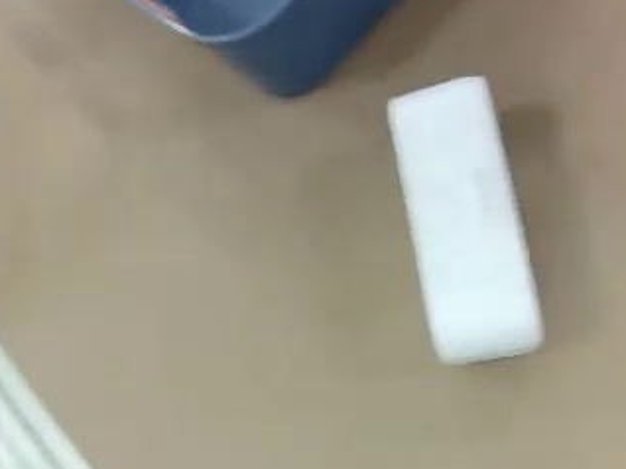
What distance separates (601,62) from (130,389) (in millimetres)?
345

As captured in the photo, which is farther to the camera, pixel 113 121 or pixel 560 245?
pixel 113 121

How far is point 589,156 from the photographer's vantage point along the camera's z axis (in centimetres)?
37.4

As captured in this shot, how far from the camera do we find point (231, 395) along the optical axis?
40.6cm

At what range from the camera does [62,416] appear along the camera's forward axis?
0.44 metres

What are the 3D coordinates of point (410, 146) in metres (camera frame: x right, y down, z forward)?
(0.045, -0.042, 0.332)

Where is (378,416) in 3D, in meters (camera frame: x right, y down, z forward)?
(0.035, 0.098, 0.375)

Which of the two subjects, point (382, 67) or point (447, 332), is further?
point (382, 67)

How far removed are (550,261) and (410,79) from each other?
13.7 centimetres

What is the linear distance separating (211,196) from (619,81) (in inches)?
9.96

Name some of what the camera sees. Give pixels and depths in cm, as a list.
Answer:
- basket [300, 0]: 35.0 cm

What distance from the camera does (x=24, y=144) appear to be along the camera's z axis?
0.51 meters

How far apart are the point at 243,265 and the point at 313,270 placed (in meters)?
0.04

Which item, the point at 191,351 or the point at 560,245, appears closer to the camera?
the point at 560,245

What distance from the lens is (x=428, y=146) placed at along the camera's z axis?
0.33m

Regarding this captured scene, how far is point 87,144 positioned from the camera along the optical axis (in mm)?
486

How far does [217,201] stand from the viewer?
0.44 m

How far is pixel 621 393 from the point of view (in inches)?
13.34
